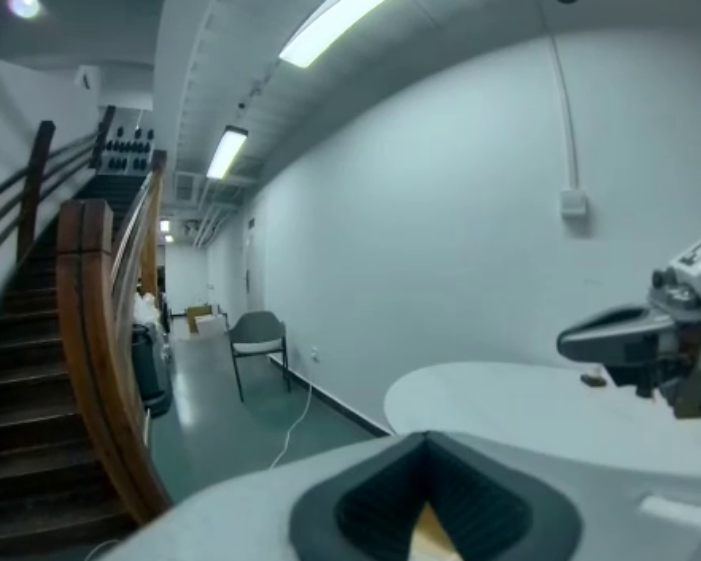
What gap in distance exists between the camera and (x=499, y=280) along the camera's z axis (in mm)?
781

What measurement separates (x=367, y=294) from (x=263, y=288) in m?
1.80

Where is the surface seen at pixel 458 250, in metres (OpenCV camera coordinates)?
(0.439, -0.135, 0.925)

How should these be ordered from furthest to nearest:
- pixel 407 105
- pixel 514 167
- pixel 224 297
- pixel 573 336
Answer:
1. pixel 224 297
2. pixel 407 105
3. pixel 514 167
4. pixel 573 336

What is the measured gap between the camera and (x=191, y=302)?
15.528 feet

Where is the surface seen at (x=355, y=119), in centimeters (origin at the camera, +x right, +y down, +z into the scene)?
(-1.2, -108.0, 151.5)

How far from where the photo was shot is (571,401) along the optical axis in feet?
1.25

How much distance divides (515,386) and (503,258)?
0.48 meters

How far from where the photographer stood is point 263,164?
291.7 cm

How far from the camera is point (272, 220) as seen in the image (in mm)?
2550

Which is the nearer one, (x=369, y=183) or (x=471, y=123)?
(x=471, y=123)

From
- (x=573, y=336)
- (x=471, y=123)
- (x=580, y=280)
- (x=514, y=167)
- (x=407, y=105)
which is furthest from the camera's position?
(x=407, y=105)

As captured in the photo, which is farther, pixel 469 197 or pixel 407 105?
pixel 407 105

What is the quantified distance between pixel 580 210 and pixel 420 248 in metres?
0.68

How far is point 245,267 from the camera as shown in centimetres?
335.8

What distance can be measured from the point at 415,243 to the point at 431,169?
360 millimetres

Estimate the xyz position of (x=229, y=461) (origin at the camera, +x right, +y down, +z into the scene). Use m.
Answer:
(-0.752, 0.988, 1.134)

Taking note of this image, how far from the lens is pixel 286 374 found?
2.12 metres

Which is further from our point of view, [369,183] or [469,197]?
[369,183]

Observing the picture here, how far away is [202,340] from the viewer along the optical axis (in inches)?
144.64

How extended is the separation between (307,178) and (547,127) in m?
1.72

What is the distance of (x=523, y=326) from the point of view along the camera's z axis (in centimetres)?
69.9

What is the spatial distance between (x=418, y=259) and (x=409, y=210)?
25.3cm
